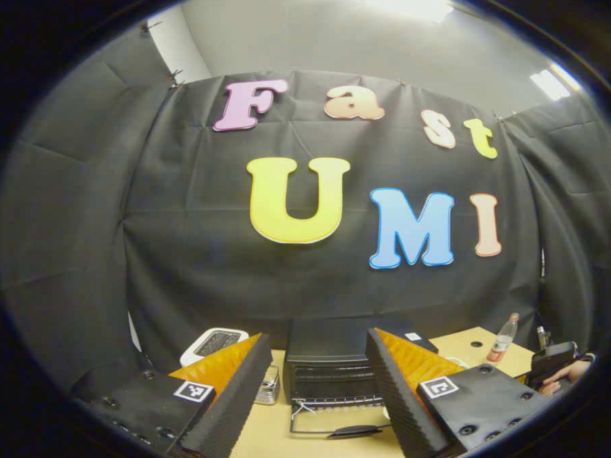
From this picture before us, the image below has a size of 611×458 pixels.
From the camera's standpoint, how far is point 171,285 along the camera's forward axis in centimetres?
67.3

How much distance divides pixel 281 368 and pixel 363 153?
892mm

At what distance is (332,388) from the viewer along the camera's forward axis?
0.38 metres

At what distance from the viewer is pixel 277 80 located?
77.6 centimetres

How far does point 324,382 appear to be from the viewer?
1.232ft

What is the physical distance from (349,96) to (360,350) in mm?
1058

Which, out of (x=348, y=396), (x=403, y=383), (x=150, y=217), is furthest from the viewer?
(x=150, y=217)

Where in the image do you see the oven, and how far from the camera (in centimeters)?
[334, 362], 35.5 centimeters

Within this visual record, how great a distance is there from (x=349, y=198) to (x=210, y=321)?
2.343ft

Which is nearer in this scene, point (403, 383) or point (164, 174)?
point (403, 383)

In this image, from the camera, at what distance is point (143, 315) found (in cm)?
64.0

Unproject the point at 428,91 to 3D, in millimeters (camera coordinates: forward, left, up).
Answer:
(771, -622, 826)

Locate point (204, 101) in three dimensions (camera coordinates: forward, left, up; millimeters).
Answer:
(735, 456, 656)

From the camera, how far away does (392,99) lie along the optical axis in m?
0.76

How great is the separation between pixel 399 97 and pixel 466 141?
1.317 feet

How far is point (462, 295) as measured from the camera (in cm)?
69.5

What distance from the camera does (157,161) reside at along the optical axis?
0.68 meters

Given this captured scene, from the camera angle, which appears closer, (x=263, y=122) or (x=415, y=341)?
(x=415, y=341)
